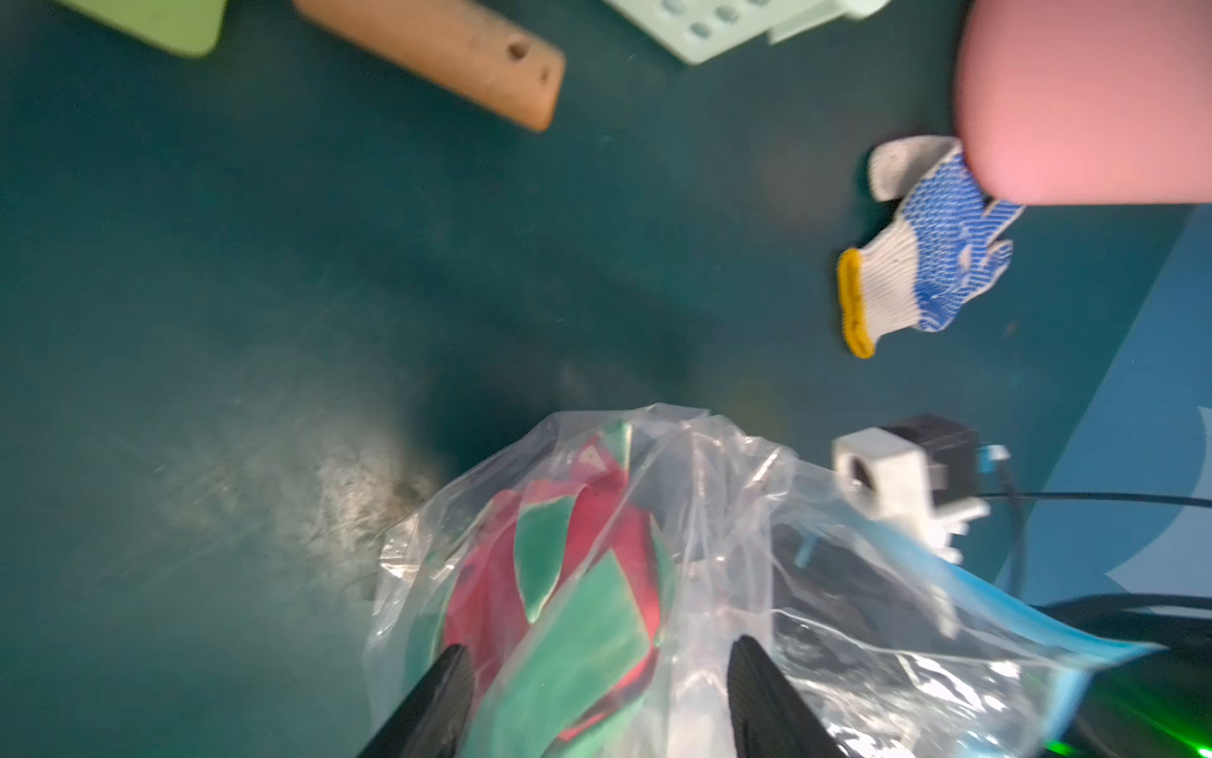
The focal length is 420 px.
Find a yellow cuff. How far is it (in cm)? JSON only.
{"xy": [860, 343], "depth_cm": 29.0}
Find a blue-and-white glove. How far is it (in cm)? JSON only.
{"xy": [936, 259], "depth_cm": 26.5}
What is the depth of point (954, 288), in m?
0.287
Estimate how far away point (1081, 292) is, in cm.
43.2
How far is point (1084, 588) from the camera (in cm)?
52.7
